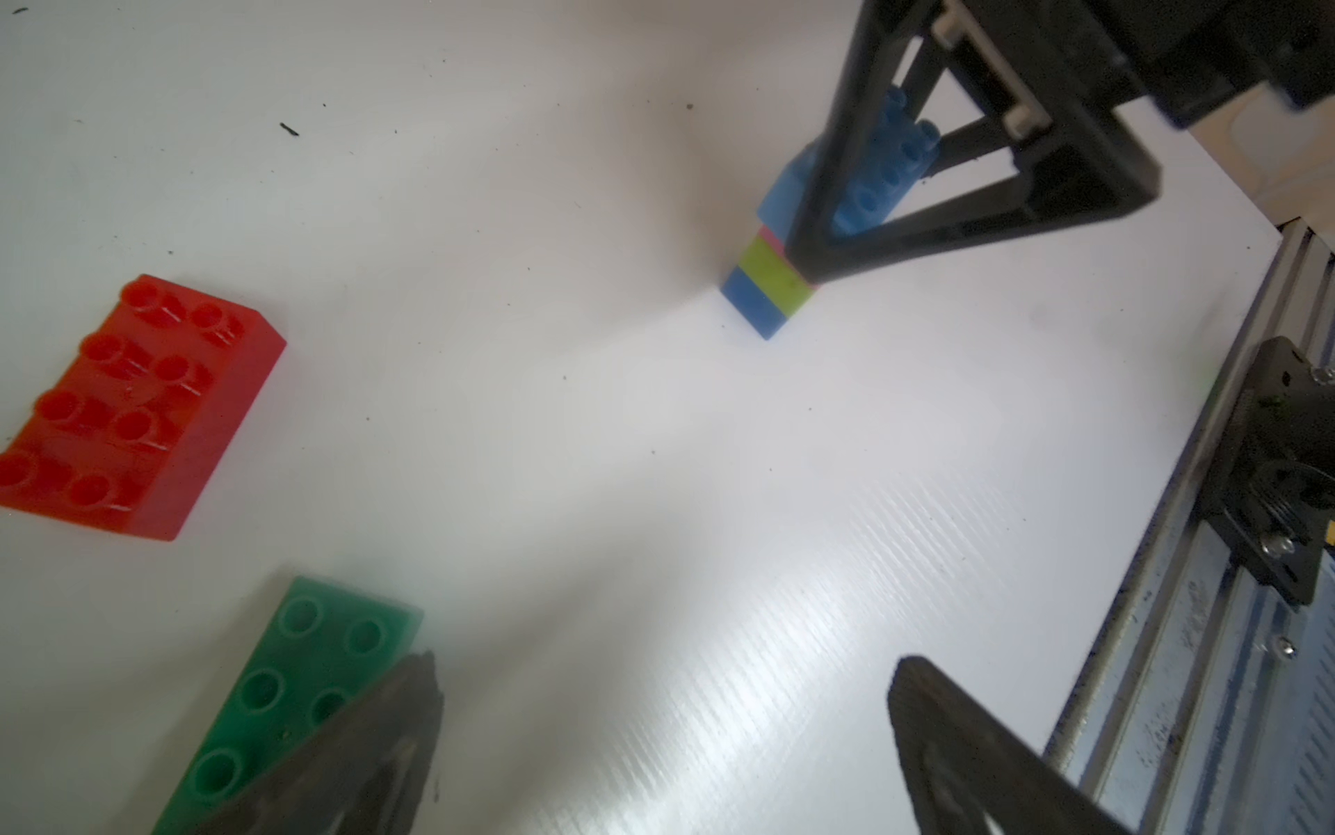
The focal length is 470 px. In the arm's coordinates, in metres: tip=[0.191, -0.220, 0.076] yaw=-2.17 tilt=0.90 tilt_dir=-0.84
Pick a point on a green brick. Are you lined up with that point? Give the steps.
Green brick: pixel (290, 695)
Spot straight below the gripper: (607, 658)
Gap right in the image: about -0.081 m
Gap up in the image: about -0.005 m
Image right, in the arm's axes = (cos(yaw), sin(yaw)) = (cos(-2.17), sin(-2.17)) = (-0.564, -0.826)
Image up, in the arm's axes = (-sin(yaw), cos(yaw)) = (0.826, -0.564)
Move = gap right * image right + gap up * image up = -0.081 * (-0.564, -0.826) + (-0.005) * (0.826, -0.564) = (0.042, 0.070) m
Target = tip + move = (0.191, -0.220) + (0.042, 0.070) = (0.233, -0.150) m
Length of the move = sqrt(0.042^2 + 0.070^2) = 0.082 m
Lined up (within 0.02 m)? 0.082 >= 0.02, so no
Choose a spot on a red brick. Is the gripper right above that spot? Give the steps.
Red brick: pixel (135, 406)
Spot straight below the gripper: (607, 658)
Gap right in the image: about -0.131 m
Gap up in the image: about 0.059 m
Image right, in the arm's axes = (cos(yaw), sin(yaw)) = (cos(-2.17), sin(-2.17)) = (-0.564, -0.826)
Image up, in the arm's axes = (-sin(yaw), cos(yaw)) = (0.826, -0.564)
Move = gap right * image right + gap up * image up = -0.131 * (-0.564, -0.826) + 0.059 * (0.826, -0.564) = (0.123, 0.075) m
Target = tip + move = (0.191, -0.220) + (0.123, 0.075) = (0.314, -0.145) m
Length of the move = sqrt(0.123^2 + 0.075^2) = 0.144 m
Lined up (within 0.02 m)? 0.144 >= 0.02, so no
